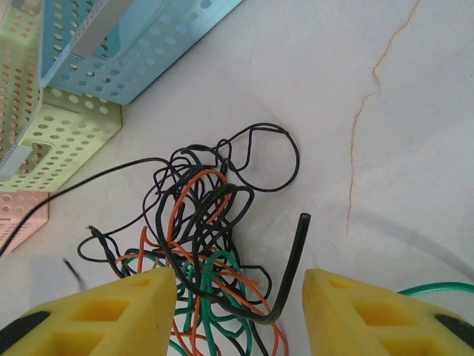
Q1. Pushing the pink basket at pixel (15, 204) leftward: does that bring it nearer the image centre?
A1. No

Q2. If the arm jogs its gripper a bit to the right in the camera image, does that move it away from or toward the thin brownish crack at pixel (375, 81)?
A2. Toward

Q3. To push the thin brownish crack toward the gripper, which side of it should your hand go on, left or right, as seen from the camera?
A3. Right

